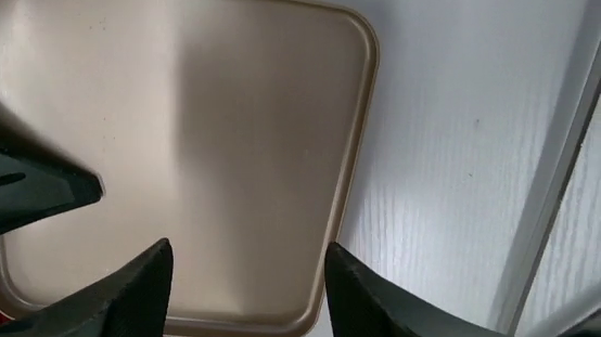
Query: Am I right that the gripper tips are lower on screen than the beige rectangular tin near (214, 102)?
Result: yes
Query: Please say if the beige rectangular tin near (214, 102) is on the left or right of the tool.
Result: left
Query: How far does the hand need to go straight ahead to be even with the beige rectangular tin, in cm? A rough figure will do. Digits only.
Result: 8
